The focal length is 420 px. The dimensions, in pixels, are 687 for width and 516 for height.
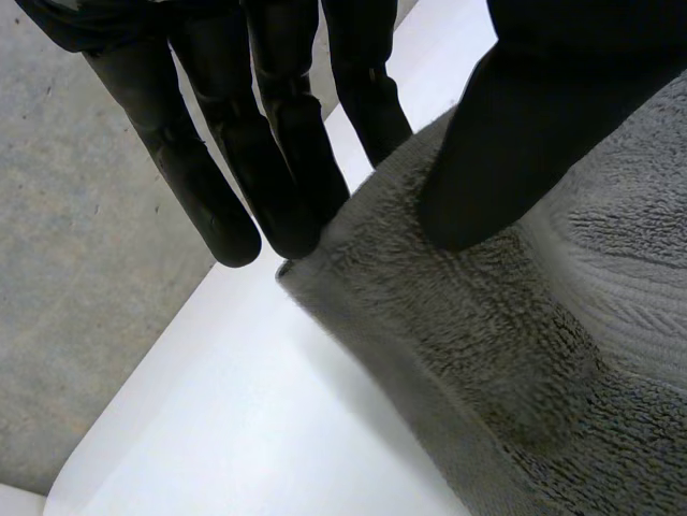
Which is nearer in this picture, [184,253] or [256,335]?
[256,335]

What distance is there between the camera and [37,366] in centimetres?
48.1

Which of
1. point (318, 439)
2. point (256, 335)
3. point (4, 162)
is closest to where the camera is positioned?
point (318, 439)

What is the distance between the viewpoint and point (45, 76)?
1.453 ft

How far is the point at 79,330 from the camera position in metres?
0.496

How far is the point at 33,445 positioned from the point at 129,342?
0.155 m

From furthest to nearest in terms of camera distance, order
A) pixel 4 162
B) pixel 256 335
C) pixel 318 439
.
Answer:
pixel 4 162 > pixel 256 335 > pixel 318 439

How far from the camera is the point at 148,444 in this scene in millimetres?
351

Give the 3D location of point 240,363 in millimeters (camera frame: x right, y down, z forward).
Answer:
(-78, 77, 316)

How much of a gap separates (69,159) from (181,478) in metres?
0.377

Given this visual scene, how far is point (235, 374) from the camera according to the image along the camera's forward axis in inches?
12.22

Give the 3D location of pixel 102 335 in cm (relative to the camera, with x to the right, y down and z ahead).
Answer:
(-29.4, 9.0, 50.9)

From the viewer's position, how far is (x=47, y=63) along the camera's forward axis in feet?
1.450

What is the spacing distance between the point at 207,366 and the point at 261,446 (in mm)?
143

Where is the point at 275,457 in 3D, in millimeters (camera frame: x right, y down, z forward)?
(-36, 102, 218)

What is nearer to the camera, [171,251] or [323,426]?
[323,426]

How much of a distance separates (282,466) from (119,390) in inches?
15.57

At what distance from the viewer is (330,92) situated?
63.4cm

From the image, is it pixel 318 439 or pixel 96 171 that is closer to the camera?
pixel 318 439

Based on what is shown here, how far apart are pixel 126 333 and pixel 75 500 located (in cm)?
18.5

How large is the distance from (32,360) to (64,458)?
0.131 metres

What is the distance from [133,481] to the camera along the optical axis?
32.8cm

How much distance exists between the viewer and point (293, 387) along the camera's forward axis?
0.247 m
